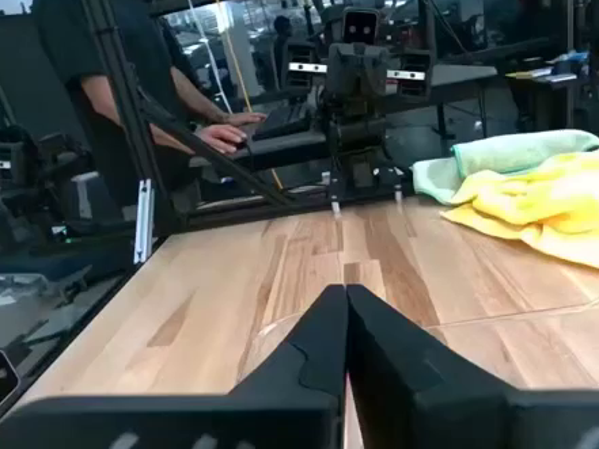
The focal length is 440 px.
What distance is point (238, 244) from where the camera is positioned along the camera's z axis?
2.253 ft

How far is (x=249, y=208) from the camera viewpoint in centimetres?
80.6

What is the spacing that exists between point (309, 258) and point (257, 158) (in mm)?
581

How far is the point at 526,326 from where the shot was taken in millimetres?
371

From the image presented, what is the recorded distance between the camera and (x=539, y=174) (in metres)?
0.568

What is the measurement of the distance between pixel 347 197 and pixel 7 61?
2.419 meters

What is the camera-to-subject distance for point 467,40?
337.6cm

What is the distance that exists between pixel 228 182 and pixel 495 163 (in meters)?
0.502

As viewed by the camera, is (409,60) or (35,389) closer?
(35,389)

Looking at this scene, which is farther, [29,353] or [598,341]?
[29,353]

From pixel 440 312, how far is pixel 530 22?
3633mm

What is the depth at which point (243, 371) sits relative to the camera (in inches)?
15.42

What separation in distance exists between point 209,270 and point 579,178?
0.489 meters

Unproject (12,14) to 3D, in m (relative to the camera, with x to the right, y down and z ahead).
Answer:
(-1.508, -1.107, 2.329)

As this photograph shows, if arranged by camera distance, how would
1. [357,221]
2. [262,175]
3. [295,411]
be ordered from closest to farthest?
[295,411], [357,221], [262,175]

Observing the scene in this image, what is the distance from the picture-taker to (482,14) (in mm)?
3301

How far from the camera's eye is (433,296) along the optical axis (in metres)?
0.443

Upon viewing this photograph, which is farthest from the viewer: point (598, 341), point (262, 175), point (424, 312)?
point (262, 175)

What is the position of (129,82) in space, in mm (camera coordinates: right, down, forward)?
(-271, -228, 707)

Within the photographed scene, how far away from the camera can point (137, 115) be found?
72.6cm

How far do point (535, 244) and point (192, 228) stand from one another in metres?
0.554

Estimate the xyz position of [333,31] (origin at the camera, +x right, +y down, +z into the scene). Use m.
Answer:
(0.048, -0.268, 0.612)

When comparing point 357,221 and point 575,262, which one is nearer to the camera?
point 575,262
